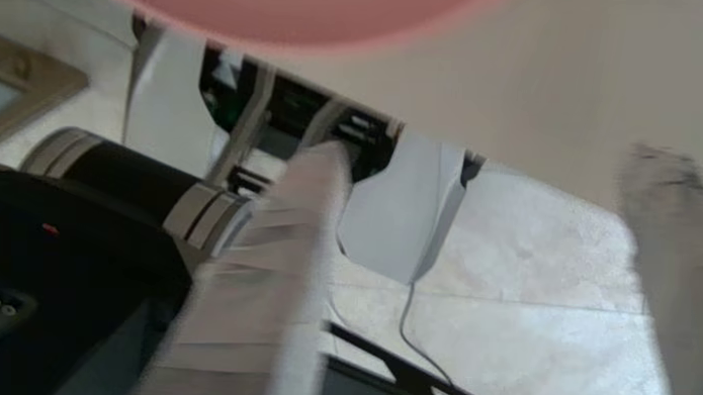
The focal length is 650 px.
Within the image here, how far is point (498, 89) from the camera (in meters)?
0.203

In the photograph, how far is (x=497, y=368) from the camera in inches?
58.82

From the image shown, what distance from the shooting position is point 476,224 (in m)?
1.296

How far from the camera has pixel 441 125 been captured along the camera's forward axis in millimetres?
217

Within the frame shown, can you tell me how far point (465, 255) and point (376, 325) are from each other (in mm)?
324

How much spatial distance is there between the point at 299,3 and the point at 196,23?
31 mm

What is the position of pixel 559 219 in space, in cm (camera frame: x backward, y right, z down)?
(-122.4, 40.5, 4.3)

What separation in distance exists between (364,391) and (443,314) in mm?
1029

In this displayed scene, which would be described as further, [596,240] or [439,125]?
[596,240]

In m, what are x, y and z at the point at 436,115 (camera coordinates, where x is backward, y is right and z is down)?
(-0.215, 0.029, -0.027)

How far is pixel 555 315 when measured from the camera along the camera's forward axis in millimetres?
1349

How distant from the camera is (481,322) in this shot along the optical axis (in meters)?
1.431

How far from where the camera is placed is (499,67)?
199mm

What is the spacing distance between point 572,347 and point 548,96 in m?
1.308

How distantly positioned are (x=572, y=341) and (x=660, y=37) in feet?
4.301

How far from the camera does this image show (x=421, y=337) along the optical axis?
4.997 ft

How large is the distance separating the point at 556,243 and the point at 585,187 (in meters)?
1.099

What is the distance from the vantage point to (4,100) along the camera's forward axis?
1.269 m

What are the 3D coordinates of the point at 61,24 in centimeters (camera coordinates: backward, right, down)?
(-133.4, -55.1, -33.3)
